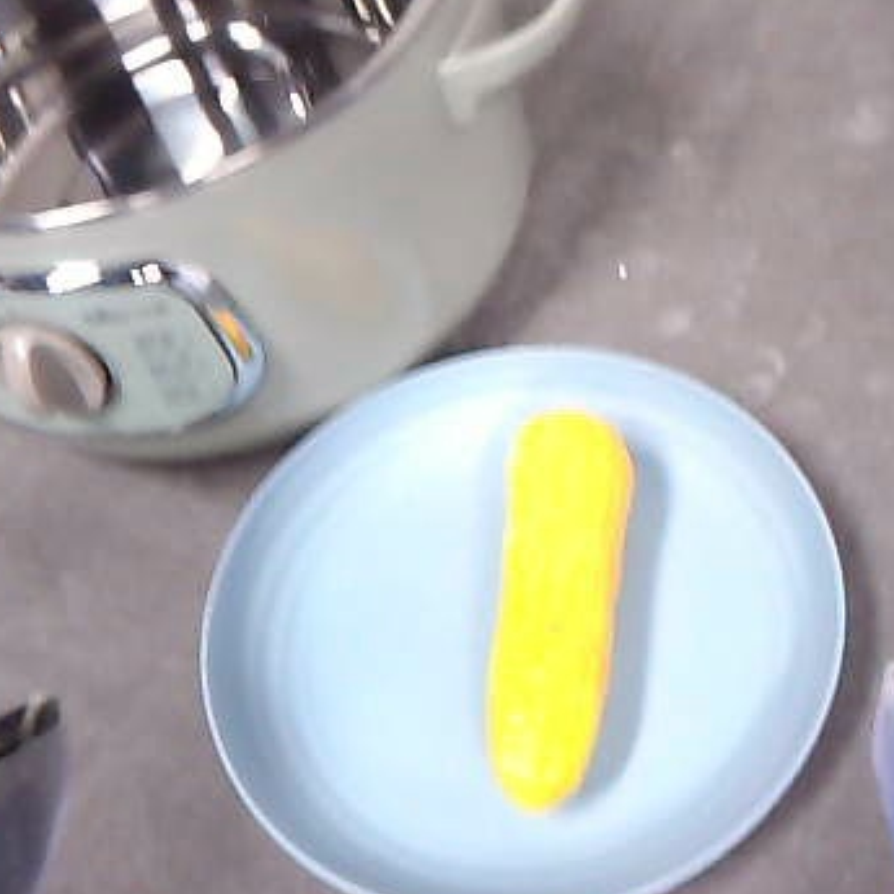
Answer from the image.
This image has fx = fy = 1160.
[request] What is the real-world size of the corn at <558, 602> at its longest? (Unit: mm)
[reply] My estimate is 128 mm.
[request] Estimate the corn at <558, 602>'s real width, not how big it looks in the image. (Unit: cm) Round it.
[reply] Approximately 4 cm.
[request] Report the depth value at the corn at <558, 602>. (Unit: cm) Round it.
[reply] Its depth is about 35 cm.
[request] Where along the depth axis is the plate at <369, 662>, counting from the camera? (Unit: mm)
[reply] About 380 mm.
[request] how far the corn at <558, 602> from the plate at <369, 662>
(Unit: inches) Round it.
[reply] Around 3 in.
